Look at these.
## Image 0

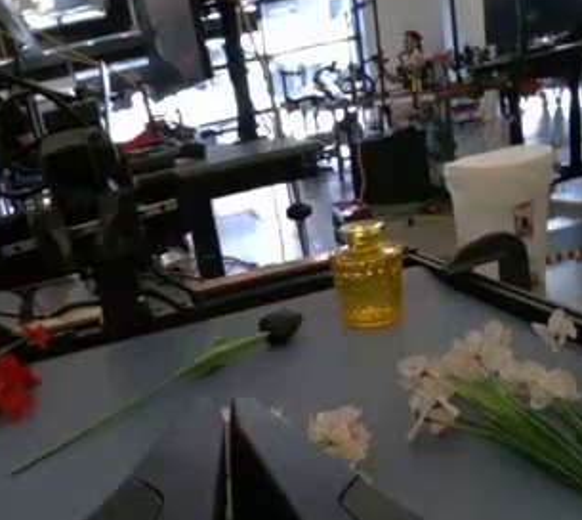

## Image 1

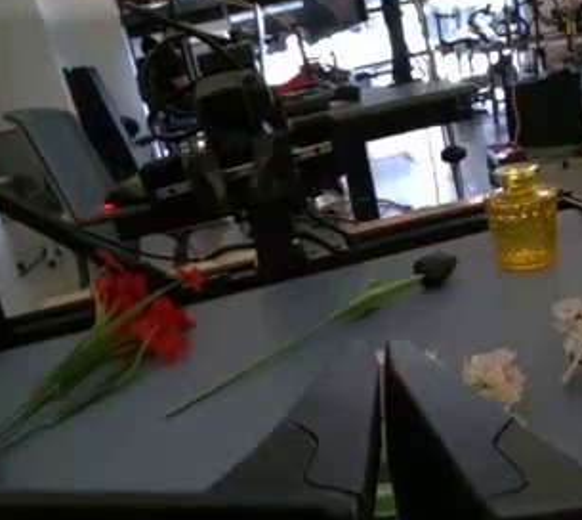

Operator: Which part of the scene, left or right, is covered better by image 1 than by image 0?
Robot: left
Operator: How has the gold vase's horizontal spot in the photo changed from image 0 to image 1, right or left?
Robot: right
